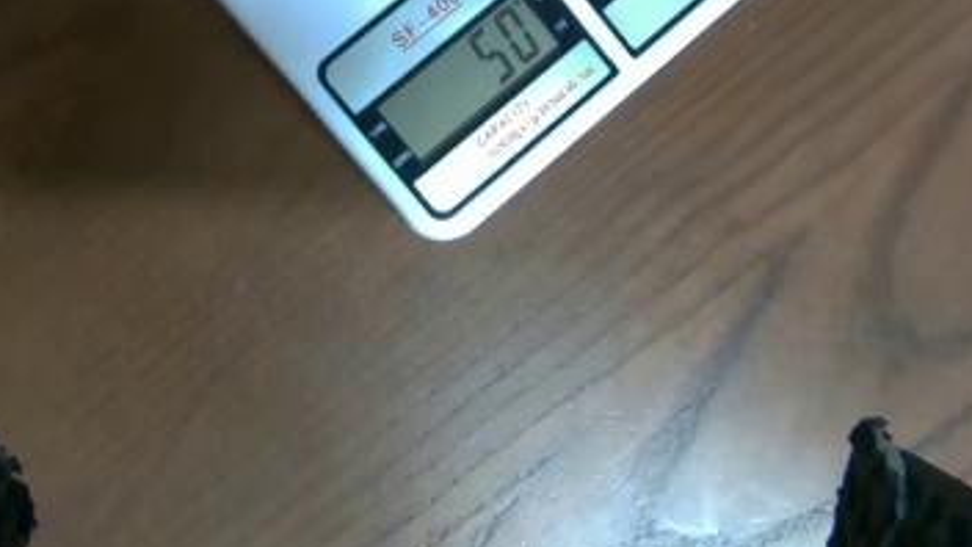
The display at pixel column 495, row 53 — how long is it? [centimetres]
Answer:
Best guess, 5.1cm.
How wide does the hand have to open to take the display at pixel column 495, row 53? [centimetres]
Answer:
Approximately 2.0cm.
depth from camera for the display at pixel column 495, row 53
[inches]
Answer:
Around 10.0in.
